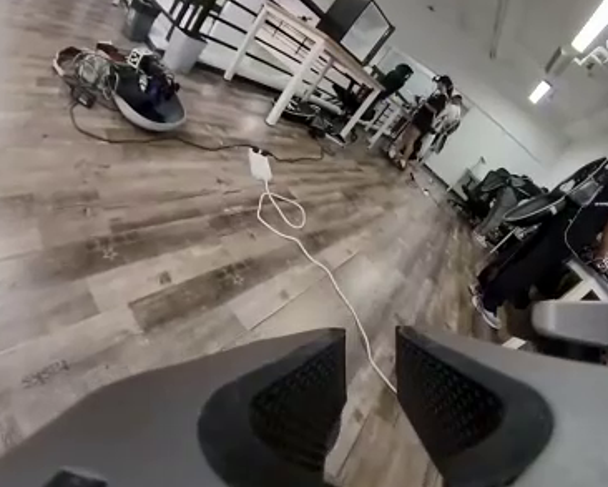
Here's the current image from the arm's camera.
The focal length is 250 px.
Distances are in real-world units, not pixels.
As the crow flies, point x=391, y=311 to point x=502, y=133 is nineteen feet.
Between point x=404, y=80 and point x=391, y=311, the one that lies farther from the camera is point x=404, y=80.
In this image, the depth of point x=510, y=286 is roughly four feet.
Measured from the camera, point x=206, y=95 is five feet away.
